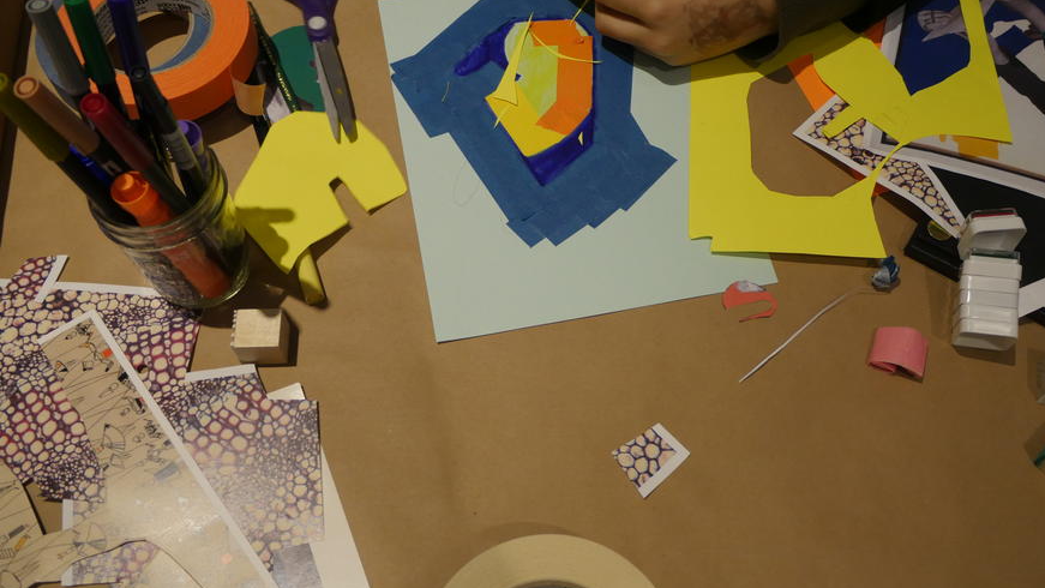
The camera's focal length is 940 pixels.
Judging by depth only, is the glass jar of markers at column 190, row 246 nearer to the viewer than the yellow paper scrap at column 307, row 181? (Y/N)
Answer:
Y
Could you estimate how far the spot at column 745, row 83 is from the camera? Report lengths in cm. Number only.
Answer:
67.6
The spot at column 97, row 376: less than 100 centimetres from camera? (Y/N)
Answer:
Y
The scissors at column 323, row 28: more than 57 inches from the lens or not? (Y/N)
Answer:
N
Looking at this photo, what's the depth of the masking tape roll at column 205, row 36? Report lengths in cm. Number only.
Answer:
61.6
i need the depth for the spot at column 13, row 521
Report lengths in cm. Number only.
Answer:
52.1
